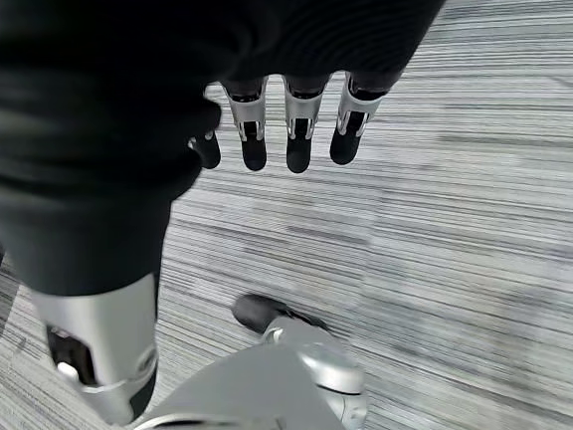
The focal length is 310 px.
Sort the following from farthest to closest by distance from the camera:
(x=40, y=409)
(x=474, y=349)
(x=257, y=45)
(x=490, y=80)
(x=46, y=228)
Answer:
(x=40, y=409), (x=490, y=80), (x=474, y=349), (x=257, y=45), (x=46, y=228)

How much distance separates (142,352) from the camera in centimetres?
7.5

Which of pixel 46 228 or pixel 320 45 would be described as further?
pixel 320 45

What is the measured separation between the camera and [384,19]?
78mm

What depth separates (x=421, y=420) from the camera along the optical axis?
0.509 meters

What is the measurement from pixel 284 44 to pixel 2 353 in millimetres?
1340

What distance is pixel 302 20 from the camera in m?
0.072

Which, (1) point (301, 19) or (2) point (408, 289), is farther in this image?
(2) point (408, 289)

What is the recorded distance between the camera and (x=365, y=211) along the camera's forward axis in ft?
2.104

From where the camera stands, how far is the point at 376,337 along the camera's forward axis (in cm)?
56.6

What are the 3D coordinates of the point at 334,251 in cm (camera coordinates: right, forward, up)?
(9.7, 63.8, -7.5)

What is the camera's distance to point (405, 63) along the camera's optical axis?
0.100 metres

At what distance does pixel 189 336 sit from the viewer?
2.302 feet

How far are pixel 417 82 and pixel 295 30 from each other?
0.706m

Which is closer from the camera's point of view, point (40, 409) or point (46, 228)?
point (46, 228)

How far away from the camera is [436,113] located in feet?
2.140

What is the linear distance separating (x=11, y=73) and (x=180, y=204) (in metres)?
0.827

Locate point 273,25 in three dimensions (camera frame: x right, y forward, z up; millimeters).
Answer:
(-3, 69, 39)

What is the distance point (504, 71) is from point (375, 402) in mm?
655

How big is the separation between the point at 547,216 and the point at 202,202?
0.699m

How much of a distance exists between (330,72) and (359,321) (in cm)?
55.8

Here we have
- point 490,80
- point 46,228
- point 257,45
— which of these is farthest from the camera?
point 490,80

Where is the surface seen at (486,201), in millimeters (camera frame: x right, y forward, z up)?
(352, 576, 22)
